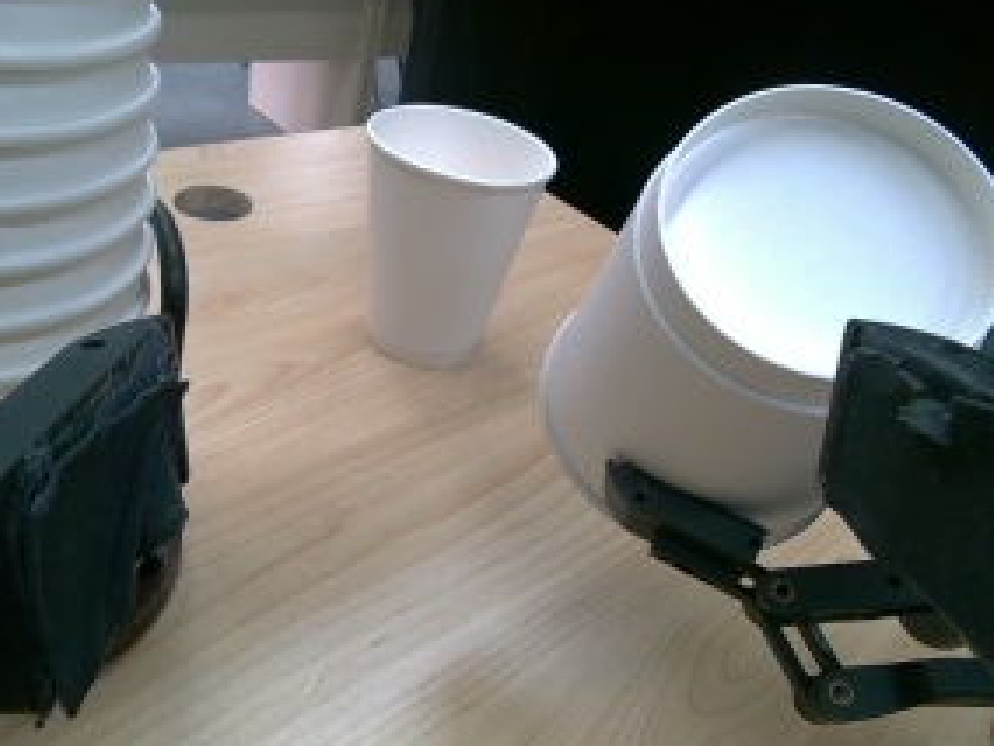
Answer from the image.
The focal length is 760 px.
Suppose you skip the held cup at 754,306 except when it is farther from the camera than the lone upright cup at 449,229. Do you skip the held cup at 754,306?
Yes.
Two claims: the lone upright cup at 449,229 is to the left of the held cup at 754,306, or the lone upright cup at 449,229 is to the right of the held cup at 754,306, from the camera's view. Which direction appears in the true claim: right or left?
Left.
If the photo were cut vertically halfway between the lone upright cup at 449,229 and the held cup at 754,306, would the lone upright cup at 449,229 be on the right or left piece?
Left.
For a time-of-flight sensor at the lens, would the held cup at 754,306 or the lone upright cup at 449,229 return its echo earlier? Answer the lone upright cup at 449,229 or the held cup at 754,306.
The held cup.
